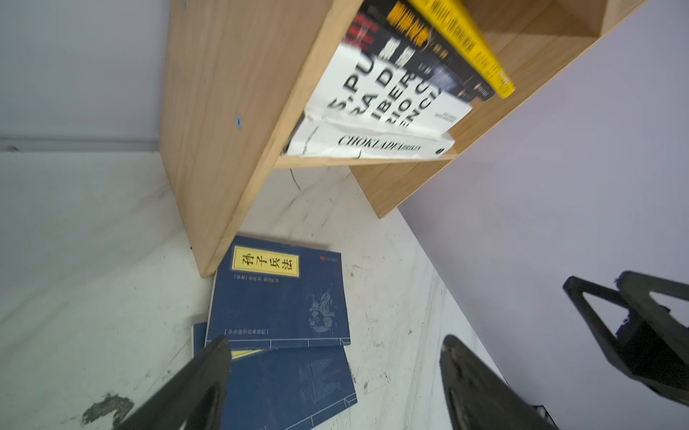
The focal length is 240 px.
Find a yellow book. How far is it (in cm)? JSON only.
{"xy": [446, 14], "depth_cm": 13.1}
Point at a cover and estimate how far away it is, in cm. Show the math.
Pixel: (278, 305)
Edges: (213, 289), (346, 309)
Size in the image = √((346 - 213)² + (309 - 289)²) = 134 px
True size ≈ 18.2 cm
Distance from the camera = focal length × true size / size in the image = 240 × 18.2 / 134 = 32.6 cm
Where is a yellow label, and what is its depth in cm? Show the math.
Pixel: (254, 260)
Edges: (233, 257), (298, 266)
Size in the image = √((298 - 233)² + (266 - 257)²) = 66 px
True size ≈ 9.0 cm
Distance from the camera = focal length × true size / size in the image = 240 × 9.0 / 66 = 32.7 cm
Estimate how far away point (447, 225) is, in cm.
62.8
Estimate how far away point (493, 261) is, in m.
0.567
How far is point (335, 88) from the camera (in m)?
0.144
